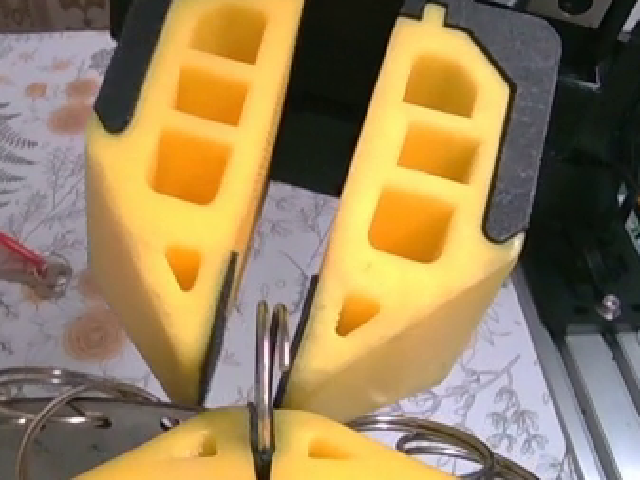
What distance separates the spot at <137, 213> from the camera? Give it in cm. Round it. 10 centimetres.
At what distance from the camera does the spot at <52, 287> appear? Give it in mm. Its depth is about 459 millimetres.
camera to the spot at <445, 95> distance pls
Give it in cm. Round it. 12 centimetres.
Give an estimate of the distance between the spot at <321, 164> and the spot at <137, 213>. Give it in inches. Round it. Straight line: 3 inches.
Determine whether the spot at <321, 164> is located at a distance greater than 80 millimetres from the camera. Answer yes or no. Yes
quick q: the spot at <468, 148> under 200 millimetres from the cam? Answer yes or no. Yes
